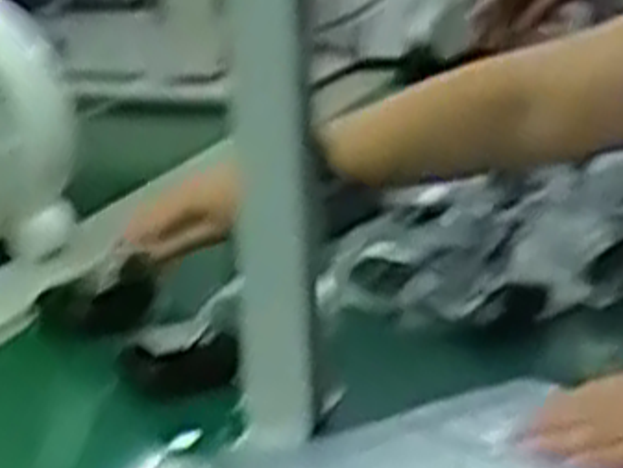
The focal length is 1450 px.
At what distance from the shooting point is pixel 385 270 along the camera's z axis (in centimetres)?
108.1

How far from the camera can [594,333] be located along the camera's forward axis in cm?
107.5

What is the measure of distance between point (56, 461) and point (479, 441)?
1.759ft

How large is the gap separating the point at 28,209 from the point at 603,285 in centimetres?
50.4

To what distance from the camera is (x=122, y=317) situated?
1.191 metres

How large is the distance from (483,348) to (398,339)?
0.218ft

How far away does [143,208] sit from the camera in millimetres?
1225

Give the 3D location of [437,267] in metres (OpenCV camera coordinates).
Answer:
(0.094, 0.025, 1.094)

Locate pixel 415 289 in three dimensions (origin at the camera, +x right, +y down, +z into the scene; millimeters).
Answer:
(77, 41, 1083)

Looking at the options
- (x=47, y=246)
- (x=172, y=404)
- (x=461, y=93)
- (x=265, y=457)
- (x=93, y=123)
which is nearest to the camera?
(x=265, y=457)

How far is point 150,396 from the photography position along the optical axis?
1.003m

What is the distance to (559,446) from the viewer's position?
84.7 cm

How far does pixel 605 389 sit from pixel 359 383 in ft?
1.022

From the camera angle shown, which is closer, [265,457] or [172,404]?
[265,457]

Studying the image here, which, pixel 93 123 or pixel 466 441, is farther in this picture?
pixel 93 123

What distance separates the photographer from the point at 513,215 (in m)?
1.174

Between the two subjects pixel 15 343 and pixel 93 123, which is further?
pixel 93 123

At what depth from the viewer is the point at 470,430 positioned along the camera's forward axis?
876 mm

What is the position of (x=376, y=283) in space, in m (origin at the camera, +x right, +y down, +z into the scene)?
(0.048, 0.038, 1.093)

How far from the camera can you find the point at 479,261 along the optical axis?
1.114 m

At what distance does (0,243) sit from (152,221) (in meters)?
0.152

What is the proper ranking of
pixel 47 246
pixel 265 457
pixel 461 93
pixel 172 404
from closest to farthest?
pixel 265 457, pixel 172 404, pixel 461 93, pixel 47 246

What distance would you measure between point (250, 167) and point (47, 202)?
1.482 feet
